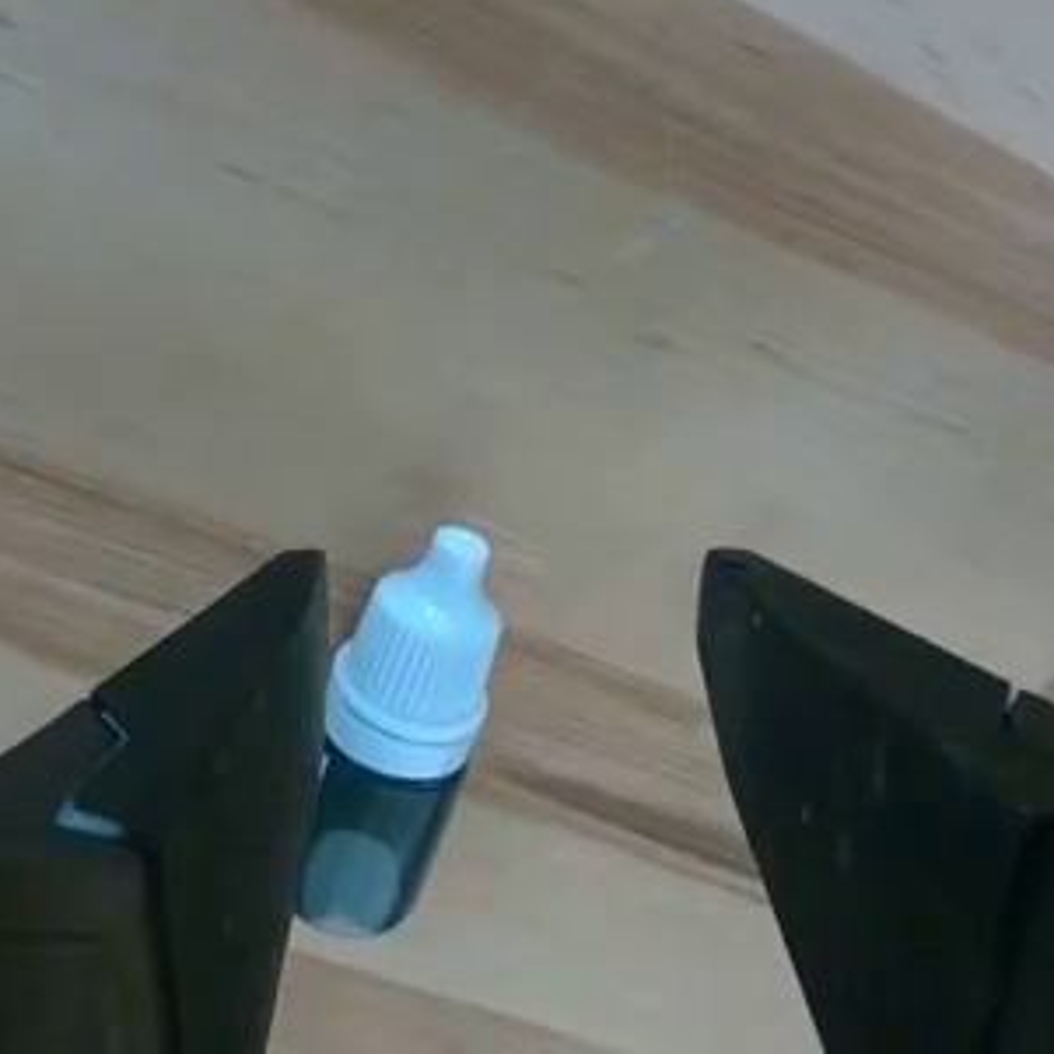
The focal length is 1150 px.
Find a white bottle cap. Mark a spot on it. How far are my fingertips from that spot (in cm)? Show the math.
Where the fingertips would meet: pixel (543, 616), depth ≈ 10.9 cm
White bottle cap: pixel (411, 674), depth ≈ 12.0 cm
Ahead = object depth - fingertip depth = 12.0 - 10.9 = 1.1 cm
Right of the fingertips ≈ -1.3 cm
Down from the fingertips ≈ 0.8 cm
Straight-line distance = √(ahead² + right² + down²) = √(1.1² + (-1.3)² + 0.8²) = 1.9 cm
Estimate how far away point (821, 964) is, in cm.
8.7
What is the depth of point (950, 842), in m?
0.069
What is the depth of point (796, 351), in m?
0.125
